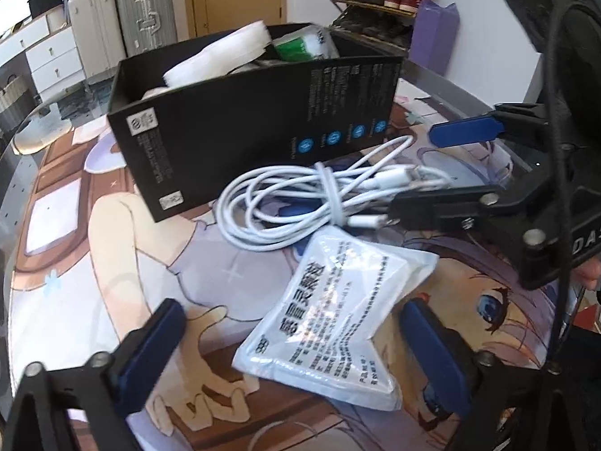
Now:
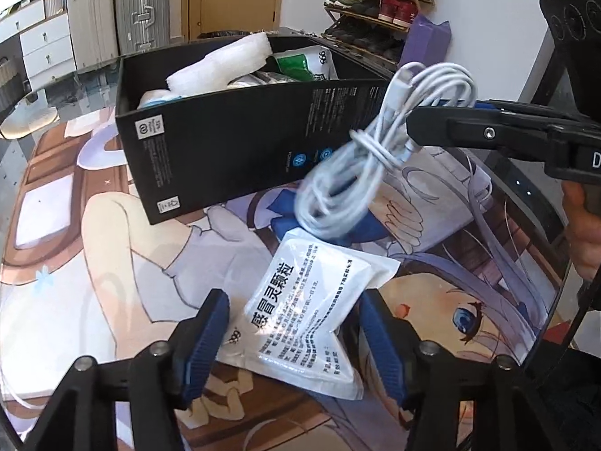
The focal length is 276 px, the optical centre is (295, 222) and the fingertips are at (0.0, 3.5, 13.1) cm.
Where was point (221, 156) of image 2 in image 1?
[220, 146]
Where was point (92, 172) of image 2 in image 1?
[98, 175]
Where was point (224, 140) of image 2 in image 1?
[221, 129]
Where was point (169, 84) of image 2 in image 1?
[167, 80]
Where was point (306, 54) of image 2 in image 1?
[303, 36]
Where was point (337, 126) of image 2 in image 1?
[342, 107]
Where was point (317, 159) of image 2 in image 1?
[324, 143]
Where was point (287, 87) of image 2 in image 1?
[283, 69]
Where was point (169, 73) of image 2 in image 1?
[166, 69]
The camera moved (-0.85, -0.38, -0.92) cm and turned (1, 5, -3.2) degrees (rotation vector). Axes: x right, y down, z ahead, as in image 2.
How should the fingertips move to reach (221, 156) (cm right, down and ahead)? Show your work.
In image 1: (220, 146)
Lens distortion: small
With the camera's turn undone = (220, 146) rotated by (-1, -5, 3.2) degrees = (198, 144)
Shift in x = 198 - 221 = -23 px
Pixels from centre = 198 - 295 = -97 px
Depth = (focal length · move right - pixels from centre · move ahead) / shift = (276 · (-0.85) - (-97) · (-0.92)) / (-23) = (-234.6 - 89.24) / (-23) = -323.84 / (-23) = 14.1 cm
Right of the camera ≈ -3.9 cm
Down from the camera ≈ -3.5 cm
Offset = (right, down, depth) - fingertips = (-3.9, -3.5, 14.1) - (0.0, 3.5, 13.1) = (-3.9, -7.0, 1.0) cm
Between the fingers? no
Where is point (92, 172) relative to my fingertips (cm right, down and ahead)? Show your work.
In image 1: (98, 175)
Lens distortion: too large to triangulate
Depth ≈ 17.3 cm
Right of the camera ≈ -16.1 cm
Down from the camera ≈ -4.0 cm
Offset = (right, down, depth) - fingertips = (-16.1, -4.0, 17.3) - (0.0, 3.5, 13.1) = (-16.1, -7.5, 4.2) cm
Between the fingers? no
